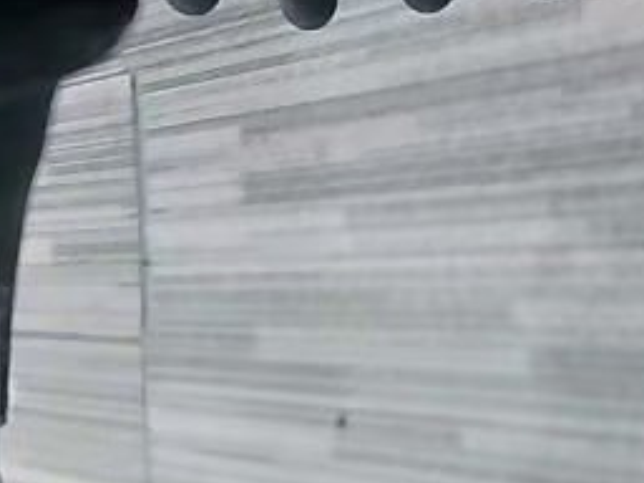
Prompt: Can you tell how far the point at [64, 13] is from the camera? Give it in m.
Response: 0.047 m

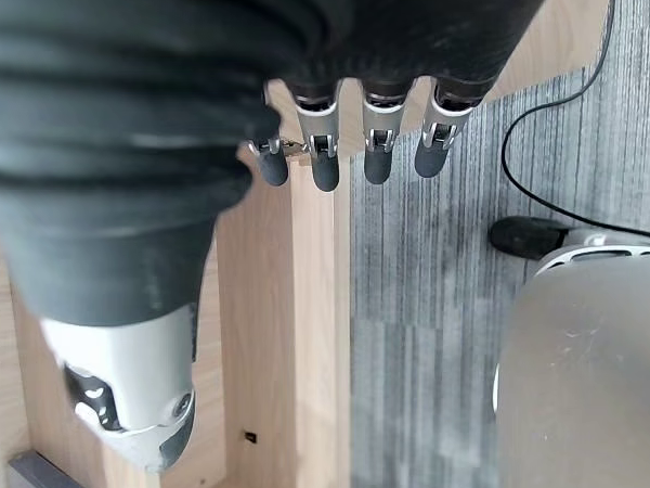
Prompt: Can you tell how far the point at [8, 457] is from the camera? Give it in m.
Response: 0.501 m

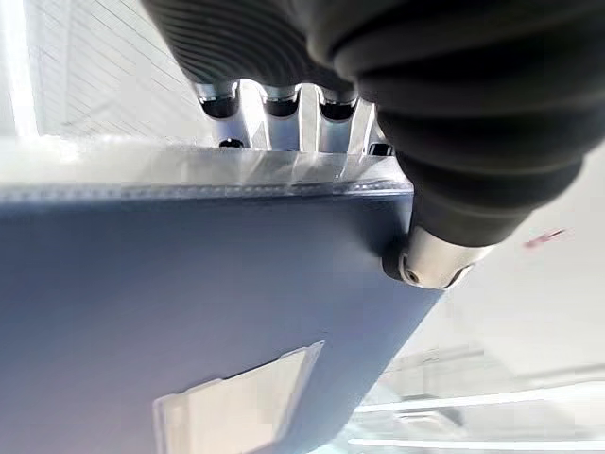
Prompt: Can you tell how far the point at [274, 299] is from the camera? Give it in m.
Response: 0.092 m

